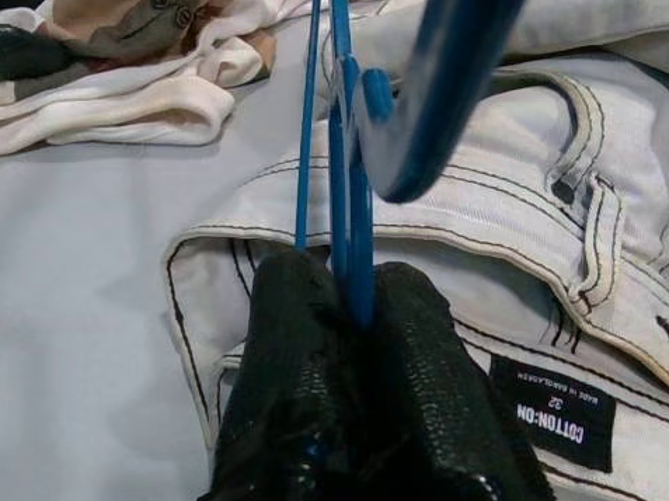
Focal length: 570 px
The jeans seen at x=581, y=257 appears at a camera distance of 17.8 centimeters.
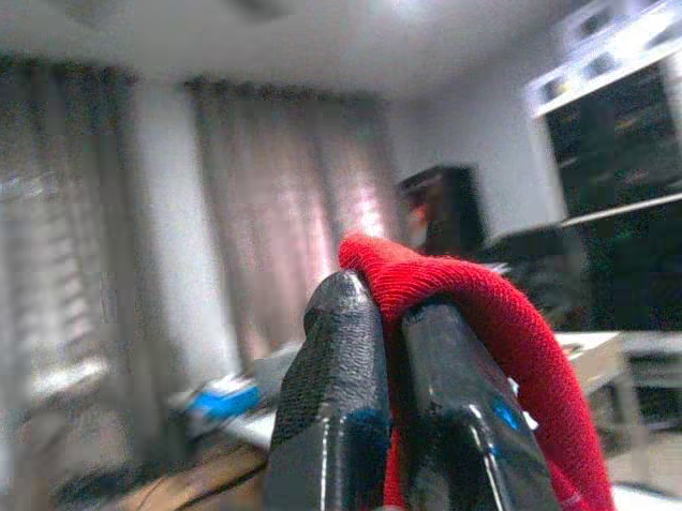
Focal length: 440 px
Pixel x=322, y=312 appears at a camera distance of 7.1 centimeters.
